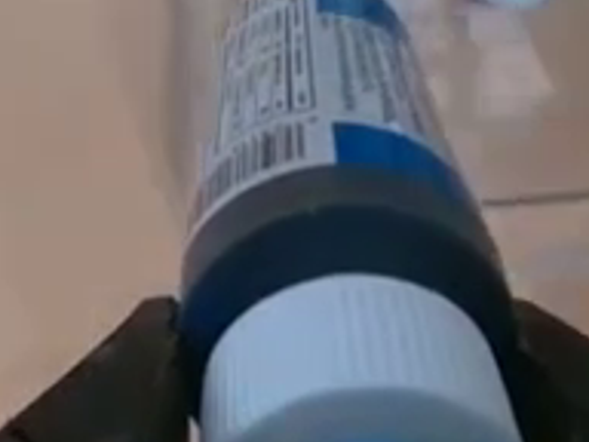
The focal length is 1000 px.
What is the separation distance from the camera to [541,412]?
8.8cm

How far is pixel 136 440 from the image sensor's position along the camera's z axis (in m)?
0.072

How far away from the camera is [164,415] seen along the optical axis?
0.081m

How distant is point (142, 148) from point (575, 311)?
14.9cm

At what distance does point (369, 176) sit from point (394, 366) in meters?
0.027

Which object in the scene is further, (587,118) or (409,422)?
(587,118)

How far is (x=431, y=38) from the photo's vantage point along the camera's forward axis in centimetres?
30.0

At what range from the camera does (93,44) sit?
291 mm

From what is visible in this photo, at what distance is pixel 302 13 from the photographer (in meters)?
0.150

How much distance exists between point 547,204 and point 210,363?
241mm

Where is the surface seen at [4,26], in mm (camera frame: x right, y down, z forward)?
(-86, -58, 289)

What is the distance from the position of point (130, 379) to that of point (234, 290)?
0.019 m

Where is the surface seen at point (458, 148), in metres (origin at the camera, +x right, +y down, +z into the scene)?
(0.050, -0.022, 0.311)

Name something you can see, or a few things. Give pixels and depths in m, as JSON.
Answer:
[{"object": "white collar", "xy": [363, 412], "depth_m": 0.085}]

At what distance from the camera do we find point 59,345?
31.9 cm

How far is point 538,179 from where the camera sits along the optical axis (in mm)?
317

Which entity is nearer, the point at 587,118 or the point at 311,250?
the point at 311,250
